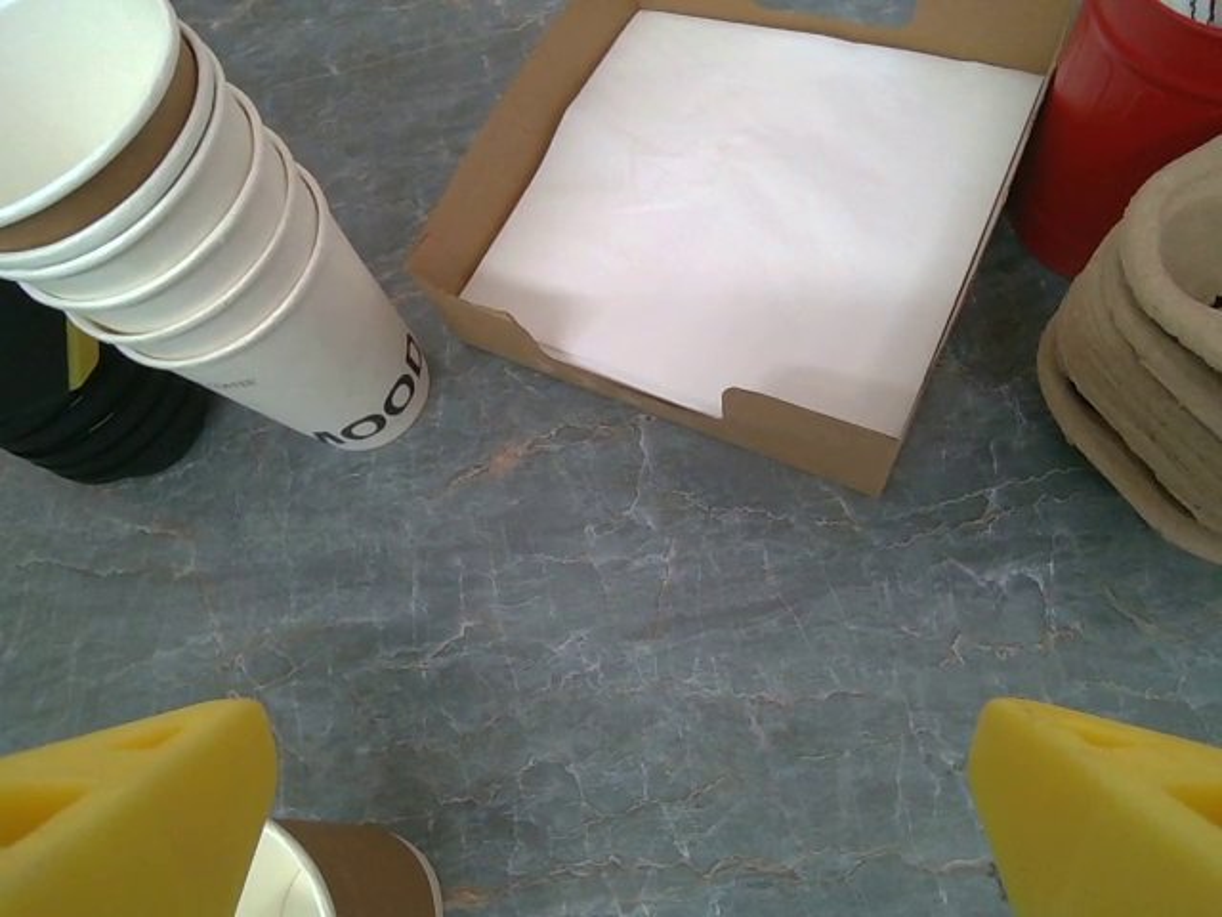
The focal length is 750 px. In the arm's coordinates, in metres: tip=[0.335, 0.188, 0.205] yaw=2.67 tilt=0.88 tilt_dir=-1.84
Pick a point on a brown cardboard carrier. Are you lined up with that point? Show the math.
Brown cardboard carrier: at (1003, 33)
Going straight down, the gripper lands at: (743, 759)
Gap right in the image: about 0.131 m
Gap up in the image: about 0.285 m
Image right, in the arm's axes = (cos(yaw), sin(yaw)) = (cos(2.67), sin(2.67)) = (-0.891, 0.454)
Image up, in the arm's axes = (-sin(yaw), cos(yaw)) = (-0.454, -0.891)
Move = gap right * image right + gap up * image up = 0.131 * (-0.891, 0.454) + 0.285 * (-0.454, -0.891) = (-0.246, -0.194) m
Goal = tip + move = (0.335, 0.188) + (-0.246, -0.194) = (0.089, -0.006) m
Length of the move = sqrt((-0.246)^2 + (-0.194)^2) = 0.313 m
Lined up (within 0.02 m)? 0.313 >= 0.02, so no
